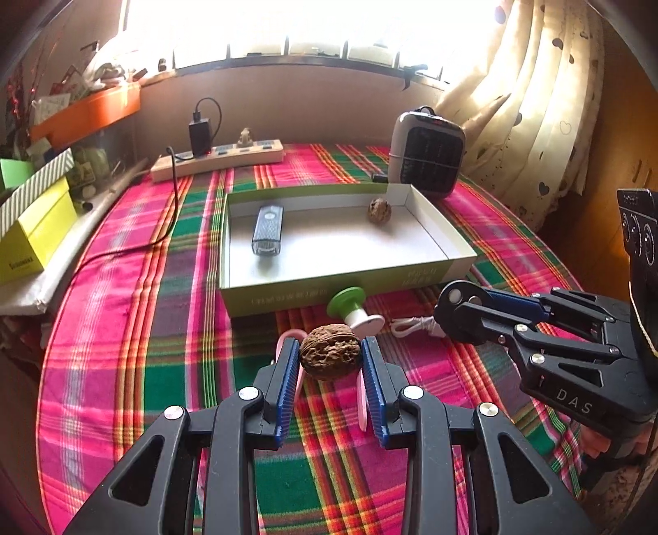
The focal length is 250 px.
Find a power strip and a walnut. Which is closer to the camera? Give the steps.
Power strip: pixel (225, 157), depth ≈ 38.1 cm
Walnut: pixel (330, 352), depth ≈ 10.9 cm
Compare the depths: 10.9 < 38.1
Closer to the camera: walnut
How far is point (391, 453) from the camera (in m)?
0.13
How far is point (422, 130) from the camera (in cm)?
29.5
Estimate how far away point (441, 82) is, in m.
0.49
